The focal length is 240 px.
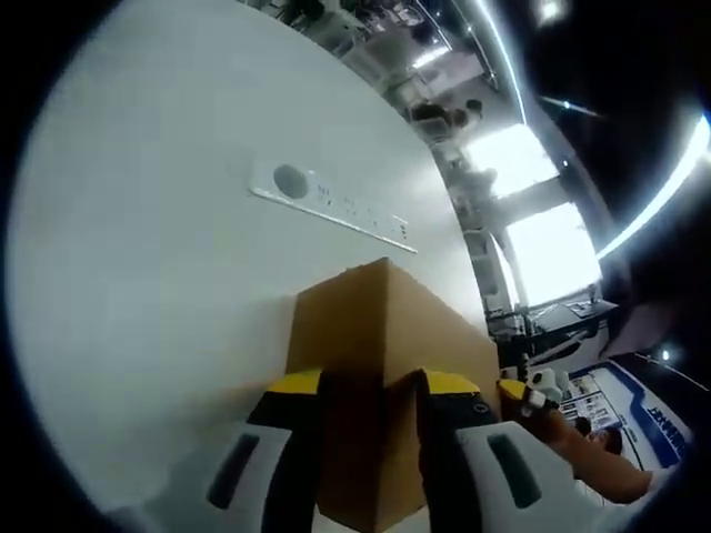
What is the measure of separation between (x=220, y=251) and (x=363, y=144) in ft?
1.12

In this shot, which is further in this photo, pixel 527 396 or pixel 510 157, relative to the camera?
pixel 510 157

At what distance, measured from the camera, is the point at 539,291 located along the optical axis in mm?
3293

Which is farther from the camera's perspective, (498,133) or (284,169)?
(498,133)

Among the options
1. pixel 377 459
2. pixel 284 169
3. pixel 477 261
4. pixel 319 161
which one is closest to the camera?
pixel 377 459

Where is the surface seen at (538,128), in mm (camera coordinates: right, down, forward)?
(3411, -2843, 3108)

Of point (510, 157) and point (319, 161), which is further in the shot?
point (510, 157)

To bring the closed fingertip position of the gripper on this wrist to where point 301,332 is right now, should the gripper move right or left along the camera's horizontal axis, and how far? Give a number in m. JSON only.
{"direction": "left", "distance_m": 0.044}

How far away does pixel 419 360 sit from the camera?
126 millimetres

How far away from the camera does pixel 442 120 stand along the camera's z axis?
2.04 metres

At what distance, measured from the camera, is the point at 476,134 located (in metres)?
3.73

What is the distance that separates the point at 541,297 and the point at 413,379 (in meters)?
4.36

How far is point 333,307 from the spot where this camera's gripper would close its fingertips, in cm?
3.8

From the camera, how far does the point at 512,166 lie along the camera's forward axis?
356.0cm

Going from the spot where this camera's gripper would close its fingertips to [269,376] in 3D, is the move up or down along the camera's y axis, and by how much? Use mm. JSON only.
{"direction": "down", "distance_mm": 27}

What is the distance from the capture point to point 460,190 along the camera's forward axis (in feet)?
9.44

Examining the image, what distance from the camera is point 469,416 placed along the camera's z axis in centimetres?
6.9

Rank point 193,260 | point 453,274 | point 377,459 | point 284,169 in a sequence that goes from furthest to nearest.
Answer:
1. point 453,274
2. point 284,169
3. point 193,260
4. point 377,459

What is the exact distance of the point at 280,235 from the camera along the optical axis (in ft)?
0.64

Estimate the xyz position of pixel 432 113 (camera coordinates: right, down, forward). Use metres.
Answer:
(0.697, -1.679, 2.046)

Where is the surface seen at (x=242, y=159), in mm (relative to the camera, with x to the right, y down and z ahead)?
(-118, -105, 181)

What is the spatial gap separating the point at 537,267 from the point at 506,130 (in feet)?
9.20

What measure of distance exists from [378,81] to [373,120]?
74.74 inches

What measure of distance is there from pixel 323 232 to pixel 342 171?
0.389 ft

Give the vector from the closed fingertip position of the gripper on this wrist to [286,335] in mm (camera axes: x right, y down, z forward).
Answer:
(-61, 0, 46)

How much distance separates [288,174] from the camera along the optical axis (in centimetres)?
22.3

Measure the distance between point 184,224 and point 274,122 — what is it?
0.584 ft
